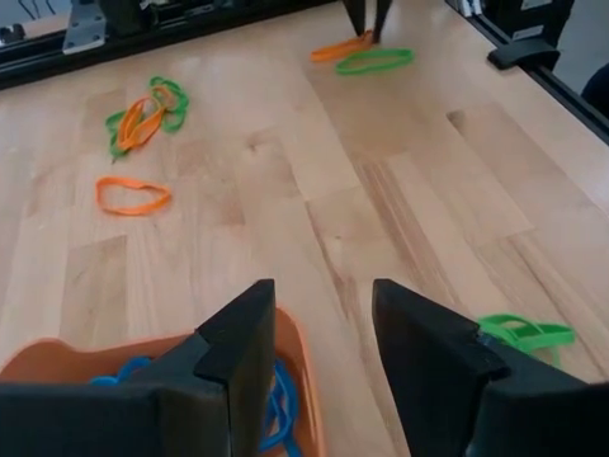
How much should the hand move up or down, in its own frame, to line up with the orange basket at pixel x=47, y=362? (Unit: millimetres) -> Down by 80 mm.
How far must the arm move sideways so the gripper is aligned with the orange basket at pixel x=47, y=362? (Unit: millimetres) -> Left by 136 mm.
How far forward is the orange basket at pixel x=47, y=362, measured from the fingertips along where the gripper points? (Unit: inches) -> Approx. 3.1 in.
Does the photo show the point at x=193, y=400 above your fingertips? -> No.
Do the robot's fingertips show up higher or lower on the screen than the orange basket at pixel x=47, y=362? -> Higher.
